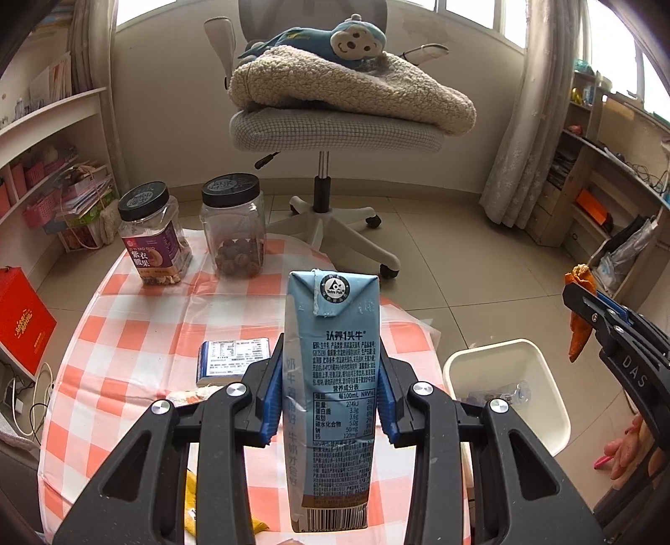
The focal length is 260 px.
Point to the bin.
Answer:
(544, 385)

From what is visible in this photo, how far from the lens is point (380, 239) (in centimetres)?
101.7

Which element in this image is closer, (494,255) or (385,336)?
(385,336)

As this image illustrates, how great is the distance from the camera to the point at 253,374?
3.46 inches

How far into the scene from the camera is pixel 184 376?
0.290 metres

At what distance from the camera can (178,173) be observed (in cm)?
107.0

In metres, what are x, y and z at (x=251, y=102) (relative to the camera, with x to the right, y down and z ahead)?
(-0.149, -0.332, 0.393)

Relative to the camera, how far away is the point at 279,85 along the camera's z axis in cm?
35.7

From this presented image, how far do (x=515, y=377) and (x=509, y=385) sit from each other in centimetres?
2.6

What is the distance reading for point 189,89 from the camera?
801 mm

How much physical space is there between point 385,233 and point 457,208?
0.600 metres

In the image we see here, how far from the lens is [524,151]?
34.30 inches

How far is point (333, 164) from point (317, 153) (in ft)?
0.331

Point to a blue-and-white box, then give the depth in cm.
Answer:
[232, 360], 30.3 cm

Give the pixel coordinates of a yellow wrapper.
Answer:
[190,499]

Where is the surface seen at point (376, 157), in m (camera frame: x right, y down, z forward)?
(0.234, -0.602, 1.178)

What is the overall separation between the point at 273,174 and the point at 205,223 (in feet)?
3.079

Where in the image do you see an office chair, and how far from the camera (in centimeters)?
(330, 130), 39.4 centimeters

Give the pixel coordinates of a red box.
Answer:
(23,323)

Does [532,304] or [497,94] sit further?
[497,94]

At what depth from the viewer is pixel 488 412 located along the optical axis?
6.2 centimetres

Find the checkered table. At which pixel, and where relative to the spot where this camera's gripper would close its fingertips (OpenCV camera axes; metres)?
[137, 356], offset (-0.289, 0.084, 0.167)

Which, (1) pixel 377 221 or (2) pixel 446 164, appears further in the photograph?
(2) pixel 446 164
